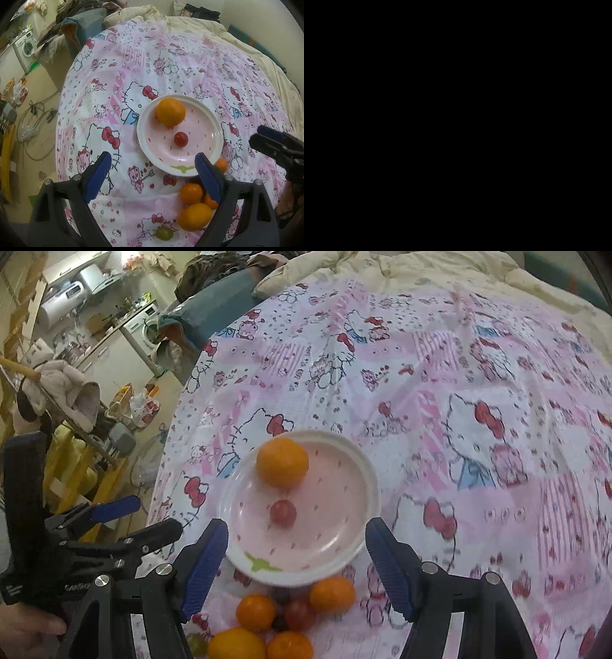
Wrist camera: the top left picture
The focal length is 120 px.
The real-world width of the small red tomato seen at (181,139) is close to 34 millimetres.
The range from the camera to the small red tomato seen at (181,139) is 235 millimetres.
